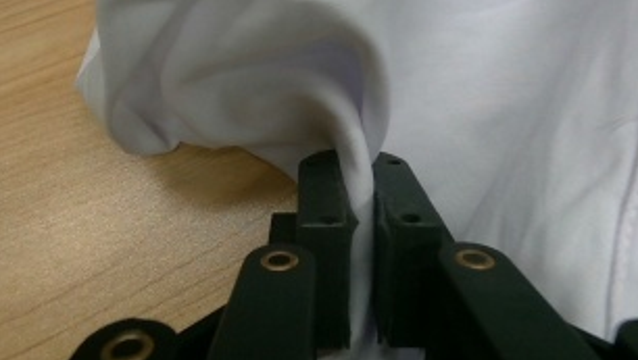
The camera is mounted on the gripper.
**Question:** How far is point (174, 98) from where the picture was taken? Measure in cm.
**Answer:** 9.1 cm

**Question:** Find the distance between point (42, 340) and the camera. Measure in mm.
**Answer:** 103 mm

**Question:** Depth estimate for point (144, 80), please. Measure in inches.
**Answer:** 3.5 in

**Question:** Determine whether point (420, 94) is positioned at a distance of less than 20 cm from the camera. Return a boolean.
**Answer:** True

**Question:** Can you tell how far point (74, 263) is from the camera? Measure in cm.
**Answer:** 10.8 cm

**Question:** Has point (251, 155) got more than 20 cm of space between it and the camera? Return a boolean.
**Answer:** False

